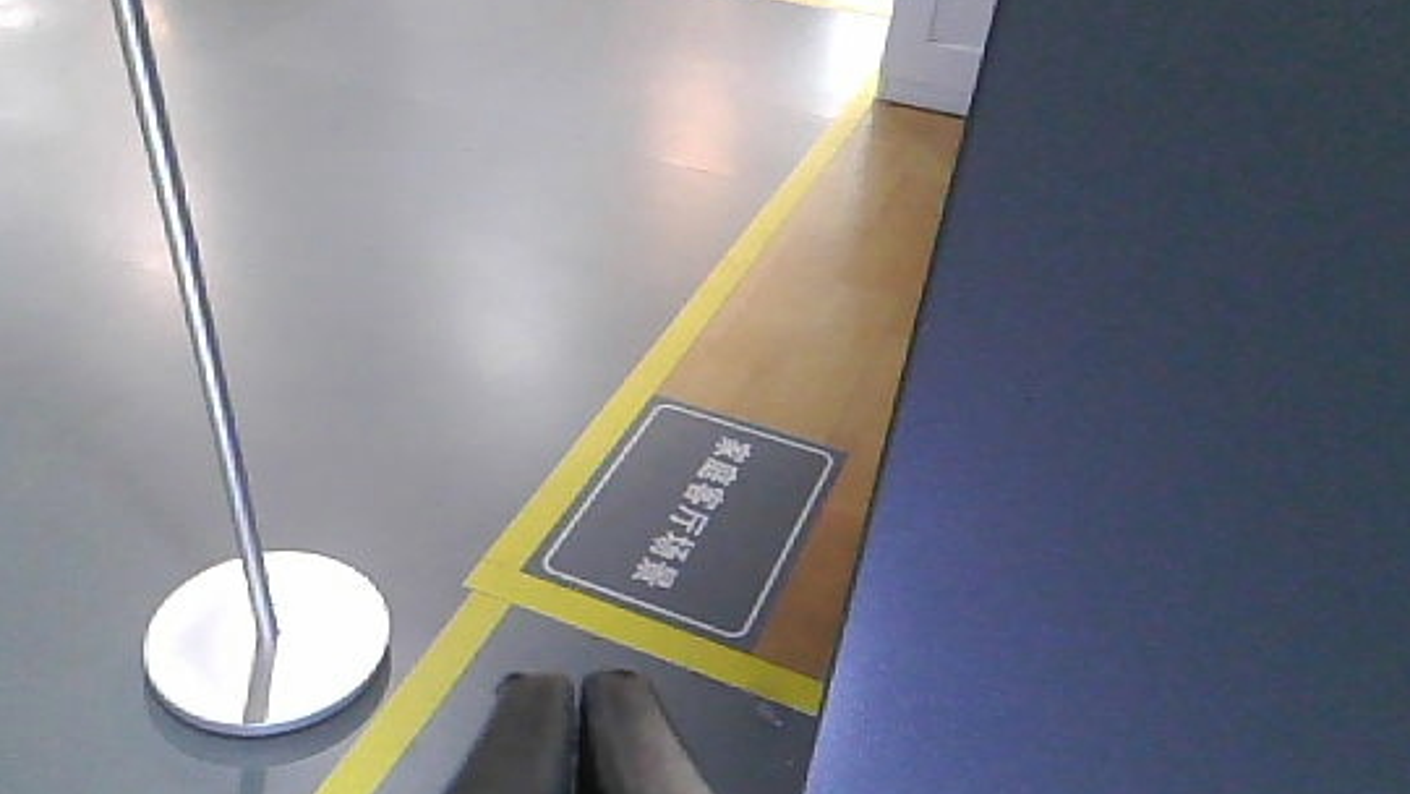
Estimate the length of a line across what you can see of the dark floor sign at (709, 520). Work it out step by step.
True span ≈ 29.3 cm
Endpoints: (595, 481), (792, 549)
Span in pixels = √((792 - 595)² + (549 - 481)²) = 208 px
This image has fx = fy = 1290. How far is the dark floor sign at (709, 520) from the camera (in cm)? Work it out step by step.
Distance from the camera = focal length × true span / span in pixels = 1290 × 29.3 / 208 = 181.7 cm
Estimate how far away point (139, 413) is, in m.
1.925
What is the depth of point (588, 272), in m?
2.317
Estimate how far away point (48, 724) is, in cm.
144.5
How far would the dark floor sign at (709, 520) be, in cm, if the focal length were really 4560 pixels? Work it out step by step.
Distance from the camera = focal length × true span / span in pixels = 4560 × 29.3 / 208 = 642.3 cm
